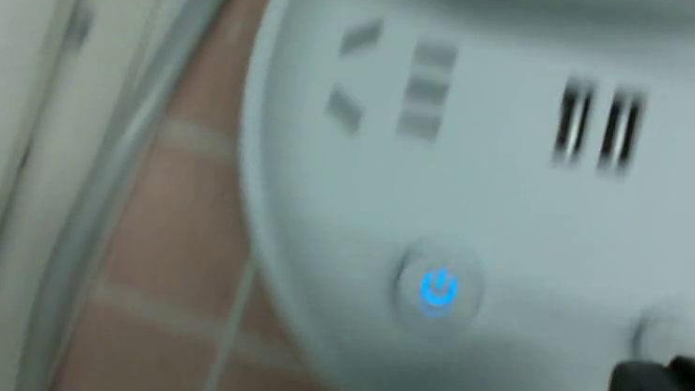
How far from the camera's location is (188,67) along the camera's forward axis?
19.3cm

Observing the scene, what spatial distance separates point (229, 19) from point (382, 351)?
3.31 inches

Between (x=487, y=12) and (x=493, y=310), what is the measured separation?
5.4 cm

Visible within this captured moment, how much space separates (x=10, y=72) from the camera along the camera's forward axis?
6.82 inches

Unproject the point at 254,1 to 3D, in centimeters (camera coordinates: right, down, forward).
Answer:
(-2.1, -4.3, 19.2)

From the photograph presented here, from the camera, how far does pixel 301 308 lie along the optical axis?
16.1 centimetres

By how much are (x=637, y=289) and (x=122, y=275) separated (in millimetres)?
110

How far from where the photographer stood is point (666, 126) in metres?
0.151

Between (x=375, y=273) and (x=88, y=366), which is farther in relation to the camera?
(x=88, y=366)

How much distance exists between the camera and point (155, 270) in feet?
0.628

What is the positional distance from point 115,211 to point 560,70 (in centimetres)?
10.2

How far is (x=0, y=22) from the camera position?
17.0cm

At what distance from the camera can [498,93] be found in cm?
15.5

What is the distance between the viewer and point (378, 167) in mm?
157

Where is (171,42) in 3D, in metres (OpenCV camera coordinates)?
(-0.038, -0.033, 0.188)

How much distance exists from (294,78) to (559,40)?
0.161ft

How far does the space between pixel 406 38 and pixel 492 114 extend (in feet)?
0.070

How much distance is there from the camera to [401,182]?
0.156 meters

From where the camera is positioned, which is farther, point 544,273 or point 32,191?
point 32,191

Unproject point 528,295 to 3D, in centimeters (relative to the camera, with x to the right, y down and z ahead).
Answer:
(3.2, 1.8, 15.2)

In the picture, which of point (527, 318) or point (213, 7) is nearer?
point (527, 318)
